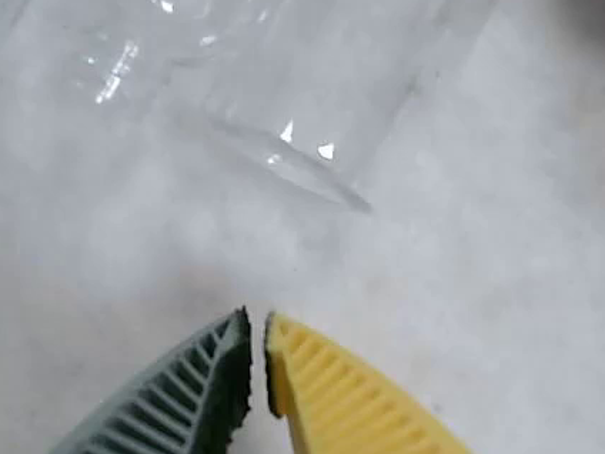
the spot at pixel column 120, row 224 to the spot at pixel column 460, row 197 straight line (millimeters) = 80
the spot at pixel column 465, row 102 depth (millimeters) = 152
the spot at pixel column 120, row 224 depth (from camera) (millimeters) = 153
the spot at pixel column 460, row 197 observed depth (millimeters) = 148
the spot at pixel column 587, row 3 to the spot at pixel column 184, row 110 straight line (millimeters) = 100
